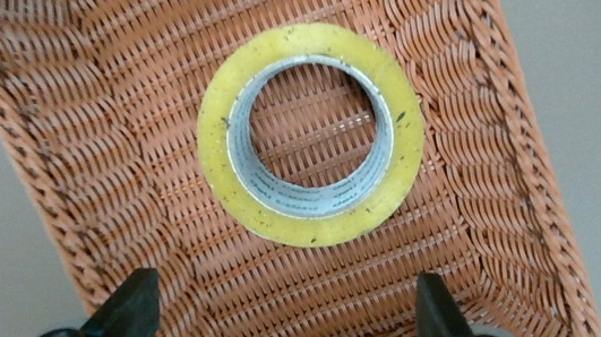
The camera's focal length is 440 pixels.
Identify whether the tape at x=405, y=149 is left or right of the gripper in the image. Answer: right
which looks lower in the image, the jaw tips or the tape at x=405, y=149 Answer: the jaw tips
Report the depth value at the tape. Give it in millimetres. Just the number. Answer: 218
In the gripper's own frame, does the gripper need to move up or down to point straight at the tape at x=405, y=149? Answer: up
